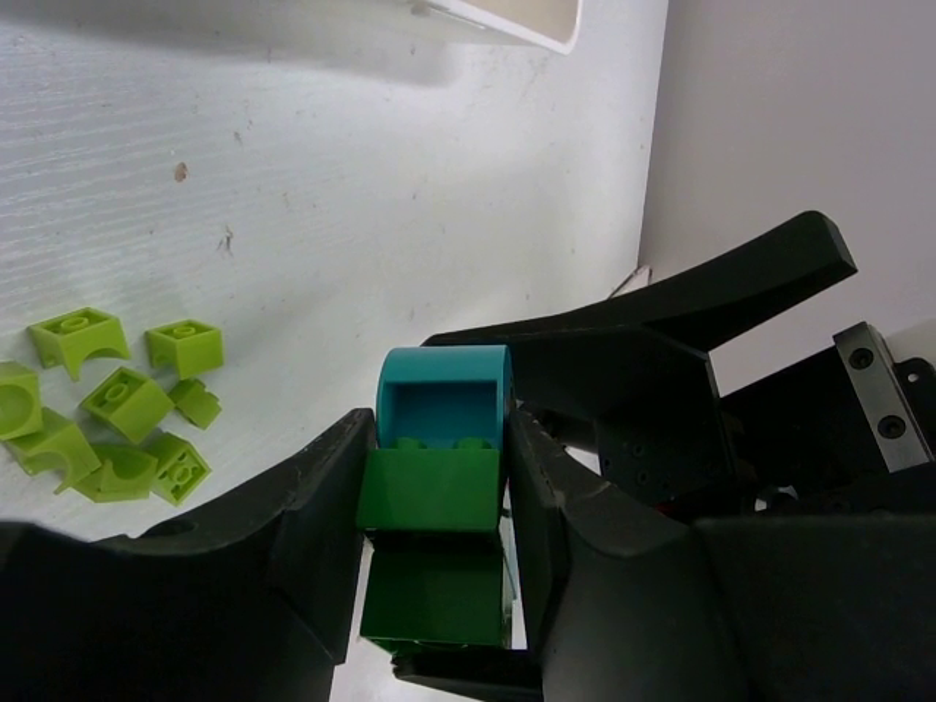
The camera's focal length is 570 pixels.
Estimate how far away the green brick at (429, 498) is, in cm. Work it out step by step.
Actual span: about 1.8 cm
Edges: (429, 449), (429, 531)
Span in the image = 531 - 449 = 82 px
Distance from the camera = focal length * actual span / span in the image = 570 * 1.8 / 82 = 12.5 cm
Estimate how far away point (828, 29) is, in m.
0.545
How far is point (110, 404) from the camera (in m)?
0.164
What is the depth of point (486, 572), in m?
0.125
